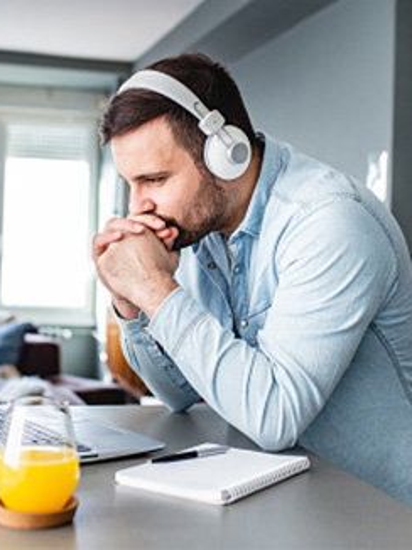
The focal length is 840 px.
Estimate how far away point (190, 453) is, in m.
1.062
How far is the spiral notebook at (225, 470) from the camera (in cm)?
96.1
